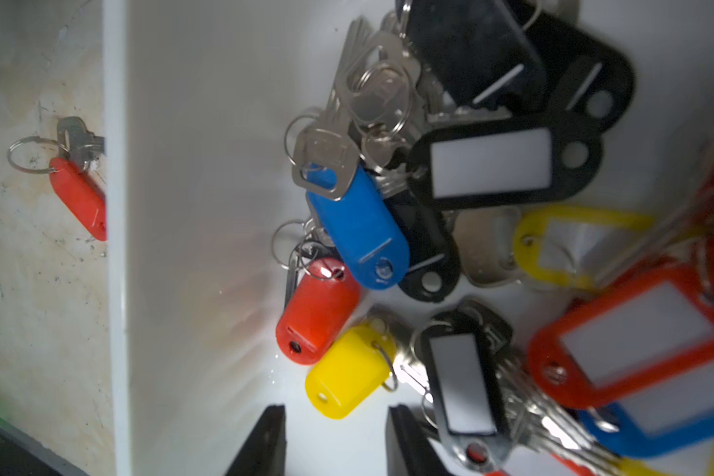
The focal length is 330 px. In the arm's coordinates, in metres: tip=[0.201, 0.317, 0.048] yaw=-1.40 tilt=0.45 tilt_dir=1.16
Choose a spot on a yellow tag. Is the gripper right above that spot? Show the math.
Yellow tag: pixel (344, 369)
Going straight down, the gripper lands at: (351, 372)
Gap right in the picture ≈ -0.003 m
Gap up in the picture ≈ 0.000 m
Picture right, in the arm's axes = (cos(yaw), sin(yaw)) = (cos(-1.40), sin(-1.40)) = (0.170, -0.985)
Picture up, in the arm's axes = (-sin(yaw), cos(yaw)) = (0.985, 0.170)
Move = gap right × picture right + gap up × picture up = -0.003 × (0.170, -0.985) + 0.000 × (0.985, 0.170) = (-0.001, 0.003) m
Target = tip + move = (0.201, 0.317) + (-0.001, 0.003) = (0.200, 0.320) m
Length of the move = √((-0.001)² + 0.003²) = 0.003 m
Lined up (within 0.02 m)? 0.003 < 0.02, so yes
